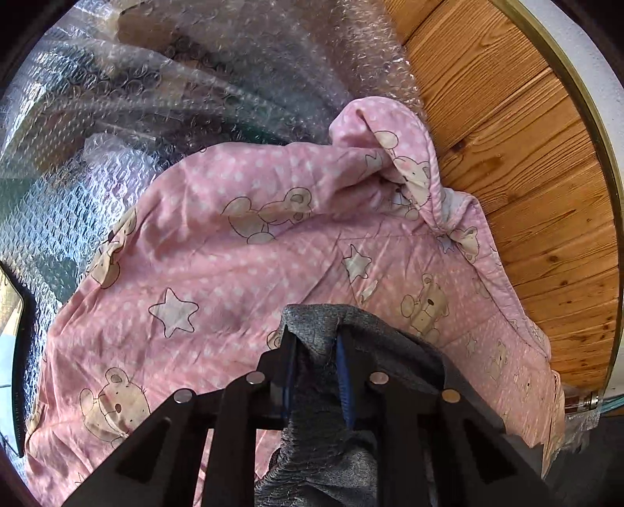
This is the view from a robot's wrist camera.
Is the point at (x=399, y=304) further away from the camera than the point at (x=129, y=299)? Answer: Yes.
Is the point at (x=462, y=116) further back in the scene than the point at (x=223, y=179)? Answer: Yes.
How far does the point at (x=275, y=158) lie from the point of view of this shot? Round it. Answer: 13 cm.
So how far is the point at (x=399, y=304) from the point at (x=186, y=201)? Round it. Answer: 18 cm.
